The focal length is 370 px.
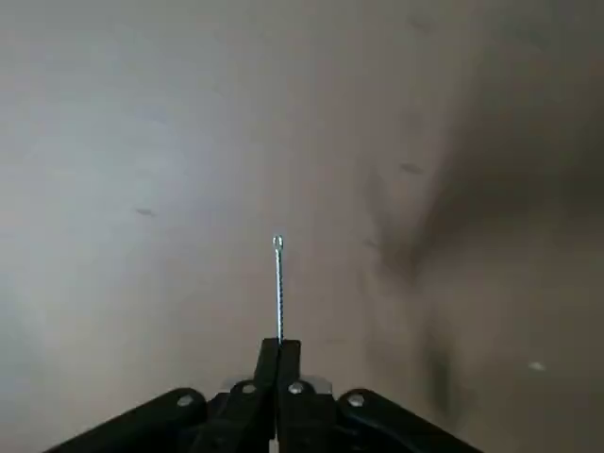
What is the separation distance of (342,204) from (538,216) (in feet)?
0.282

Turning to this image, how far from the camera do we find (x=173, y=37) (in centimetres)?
15.6

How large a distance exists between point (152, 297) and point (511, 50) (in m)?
0.234

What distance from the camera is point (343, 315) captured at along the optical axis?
21.1 cm

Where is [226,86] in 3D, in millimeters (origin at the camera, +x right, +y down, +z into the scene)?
(-34, -63, 161)

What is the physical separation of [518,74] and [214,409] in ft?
0.505

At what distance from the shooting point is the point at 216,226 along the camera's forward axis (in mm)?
200

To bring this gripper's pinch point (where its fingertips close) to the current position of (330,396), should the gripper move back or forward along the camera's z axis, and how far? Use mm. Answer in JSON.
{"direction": "back", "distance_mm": 44}

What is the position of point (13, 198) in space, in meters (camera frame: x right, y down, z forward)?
(-0.179, -0.018, 0.224)

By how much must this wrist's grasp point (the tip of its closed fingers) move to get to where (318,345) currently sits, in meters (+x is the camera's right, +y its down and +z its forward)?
(0.018, 0.019, 0.072)

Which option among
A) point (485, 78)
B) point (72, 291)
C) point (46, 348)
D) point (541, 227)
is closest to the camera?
point (485, 78)

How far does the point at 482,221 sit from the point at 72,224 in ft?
0.759

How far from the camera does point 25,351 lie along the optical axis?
1.015 ft

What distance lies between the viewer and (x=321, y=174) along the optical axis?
0.563 feet

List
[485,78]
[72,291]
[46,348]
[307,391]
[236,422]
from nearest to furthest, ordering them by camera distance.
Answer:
[236,422]
[307,391]
[485,78]
[72,291]
[46,348]

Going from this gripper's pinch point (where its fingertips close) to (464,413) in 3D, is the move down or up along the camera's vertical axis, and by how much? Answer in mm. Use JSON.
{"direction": "down", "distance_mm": 62}

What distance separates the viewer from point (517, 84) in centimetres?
13.6

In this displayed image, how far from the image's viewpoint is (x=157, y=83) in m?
0.167

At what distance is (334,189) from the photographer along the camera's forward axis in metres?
0.174

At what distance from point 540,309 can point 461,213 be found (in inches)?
2.63

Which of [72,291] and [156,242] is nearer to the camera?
[156,242]

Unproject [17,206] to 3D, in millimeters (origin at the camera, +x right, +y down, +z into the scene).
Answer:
(-179, -14, 227)

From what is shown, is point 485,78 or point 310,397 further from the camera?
point 485,78

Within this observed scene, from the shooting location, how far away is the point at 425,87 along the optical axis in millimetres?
143

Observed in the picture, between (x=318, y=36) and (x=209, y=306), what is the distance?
16.7cm

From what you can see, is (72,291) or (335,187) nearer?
(335,187)

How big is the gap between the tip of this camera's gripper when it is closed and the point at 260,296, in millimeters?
67
